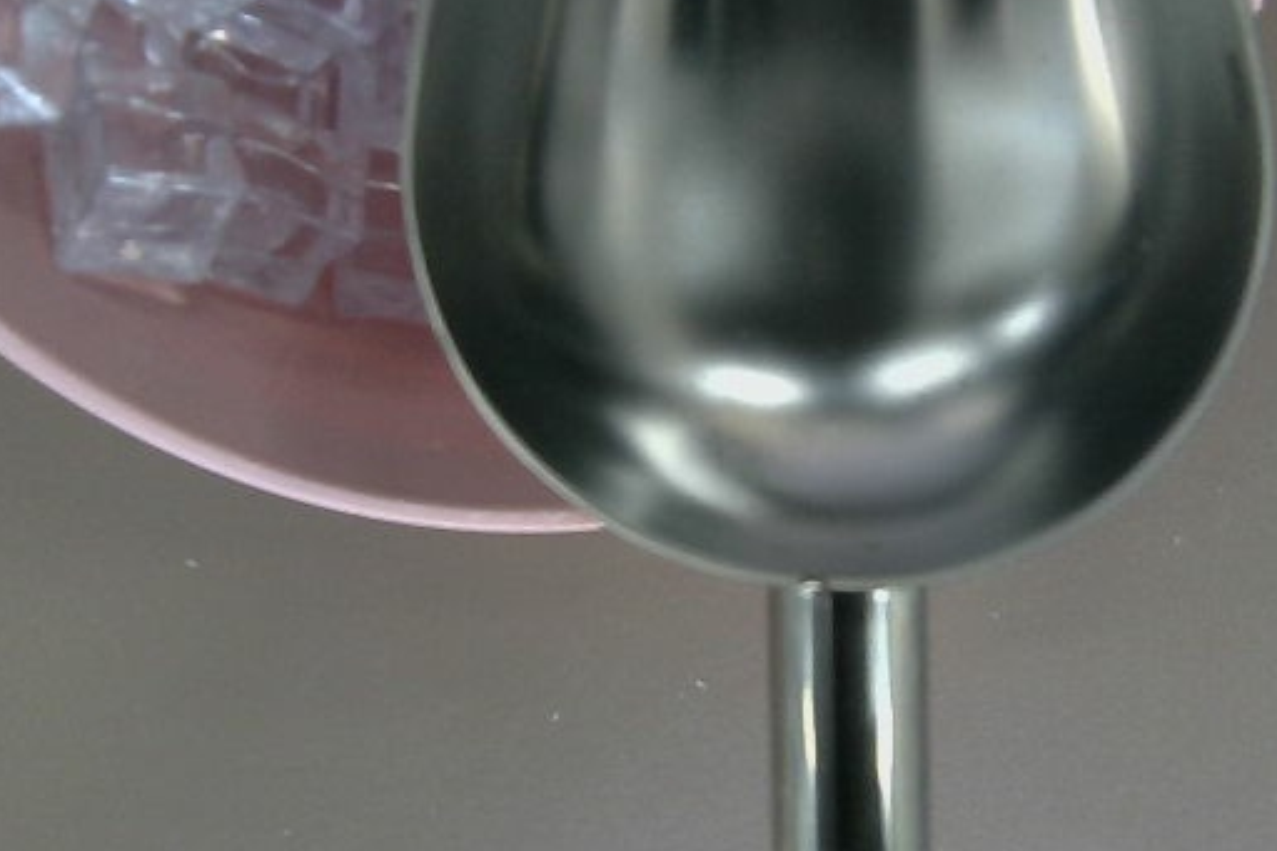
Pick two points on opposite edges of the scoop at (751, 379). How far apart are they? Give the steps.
Actual span ≈ 8.3 cm
Opposite edges: (465, 379), (1205, 379)
Span in the image = 1205 − 465 = 740 px
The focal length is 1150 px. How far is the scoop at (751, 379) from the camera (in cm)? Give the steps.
Distance from the camera = focal length × actual span / span in the image = 1150 × 8.3 / 740 = 12.9 cm
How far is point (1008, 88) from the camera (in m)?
0.134
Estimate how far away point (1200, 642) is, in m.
0.258
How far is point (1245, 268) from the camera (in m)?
0.134
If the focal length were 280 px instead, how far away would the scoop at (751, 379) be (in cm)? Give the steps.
Distance from the camera = focal length × actual span / span in the image = 280 × 8.3 / 740 = 3.1 cm
